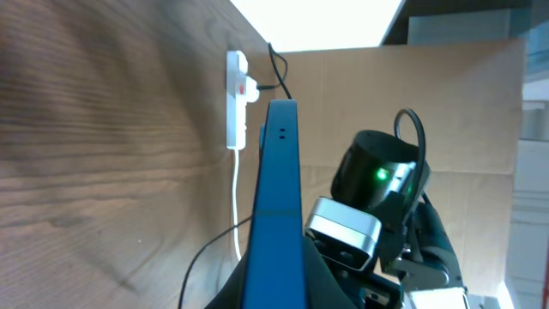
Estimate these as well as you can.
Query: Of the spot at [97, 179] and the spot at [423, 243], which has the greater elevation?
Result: the spot at [423, 243]
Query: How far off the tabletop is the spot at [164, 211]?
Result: approximately 0.0 centimetres
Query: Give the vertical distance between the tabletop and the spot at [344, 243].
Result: approximately 23.5 centimetres
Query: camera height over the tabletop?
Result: approximately 22.8 centimetres
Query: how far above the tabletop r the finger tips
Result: approximately 20.9 centimetres
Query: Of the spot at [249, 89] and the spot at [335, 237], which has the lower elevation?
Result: the spot at [249, 89]
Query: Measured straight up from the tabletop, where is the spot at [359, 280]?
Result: approximately 24.9 centimetres
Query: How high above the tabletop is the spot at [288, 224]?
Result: approximately 21.6 centimetres
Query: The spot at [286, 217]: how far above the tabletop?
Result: approximately 21.5 centimetres
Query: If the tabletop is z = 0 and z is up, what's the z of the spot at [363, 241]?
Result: approximately 24.6 centimetres
